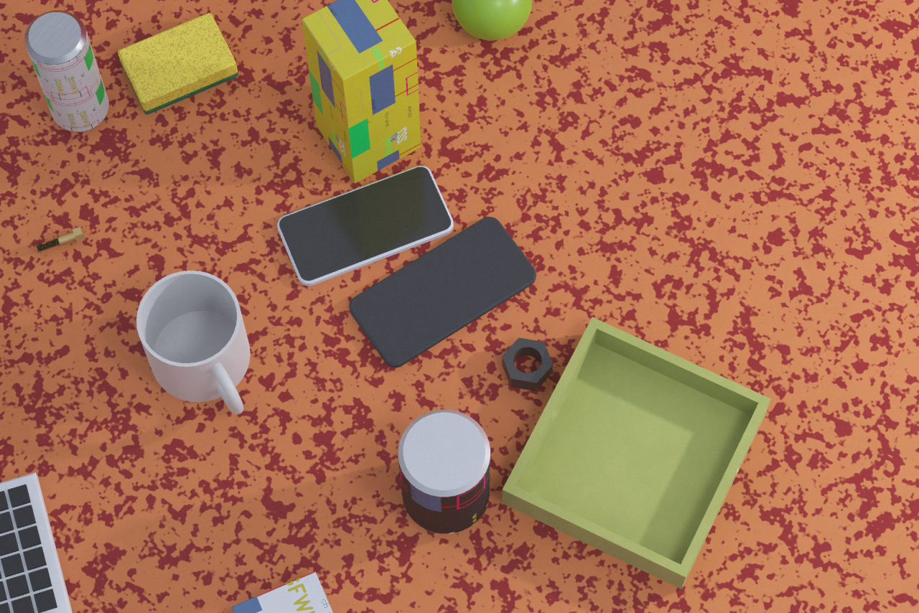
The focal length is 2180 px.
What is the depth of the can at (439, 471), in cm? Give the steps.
Physical span ≈ 7.2 cm
Endpoints: (400, 471), (490, 471)
Span in pixels = 490 - 400 = 90 px
Depth = focal length * physical span / span in pixels = 2180 * 7.2 / 90 = 174.4 cm
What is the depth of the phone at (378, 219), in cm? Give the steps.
Physical span ≈ 14.7 cm
Endpoints: (287, 254), (441, 196)
Span in pixels = sqrt((441 - 287)^2 + (254 - 196)^2) = 165 px
Depth = focal length * physical span / span in pixels = 2180 * 14.7 / 165 = 194.2 cm
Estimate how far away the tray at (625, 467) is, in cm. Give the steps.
Physical span ≈ 17.9 cm
Endpoints: (589, 544), (679, 356)
Span in pixels = sqrt((679 - 589)^2 + (544 - 356)^2) = 208 px
Depth = focal length * physical span / span in pixels = 2180 * 17.9 / 208 = 187.6 cm
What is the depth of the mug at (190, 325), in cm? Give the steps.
Physical span ≈ 11.5 cm
Endpoints: (177, 273), (209, 400)
Span in pixels = sqrt((209 - 177)^2 + (400 - 273)^2) = 131 px
Depth = focal length * physical span / span in pixels = 2180 * 11.5 / 131 = 191.4 cm
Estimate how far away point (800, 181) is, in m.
1.959
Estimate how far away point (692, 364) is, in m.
1.852
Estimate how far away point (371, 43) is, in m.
1.796
